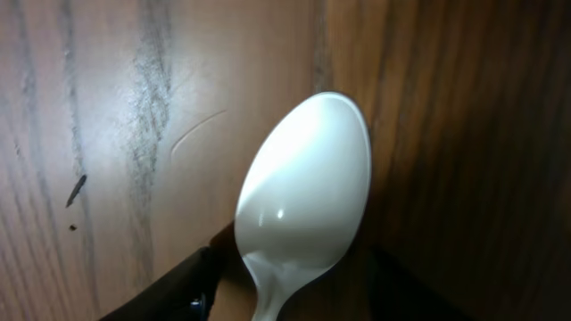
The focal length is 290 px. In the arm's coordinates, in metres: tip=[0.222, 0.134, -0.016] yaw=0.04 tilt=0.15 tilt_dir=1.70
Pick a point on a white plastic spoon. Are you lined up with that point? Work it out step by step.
White plastic spoon: at (304, 193)
Where the gripper would land: (284, 263)
Offset right in the image ~ 0.006 m
Offset up in the image ~ 0.028 m
Image right, in the arm's axes = (cos(yaw), sin(yaw)) = (cos(0.04), sin(0.04)) = (0.999, 0.040)
Image up, in the arm's axes = (-sin(yaw), cos(yaw)) = (-0.040, 0.999)
Move = offset right * image right + offset up * image up = 0.006 * (0.999, 0.040) + 0.028 * (-0.040, 0.999) = (0.005, 0.028) m
New position = tip + move = (0.222, 0.134) + (0.005, 0.028) = (0.227, 0.162) m
Distance to move = sqrt(0.005**2 + 0.028**2) = 0.028 m
Lined up (within 0.02 m)? 0.028 >= 0.02, so no
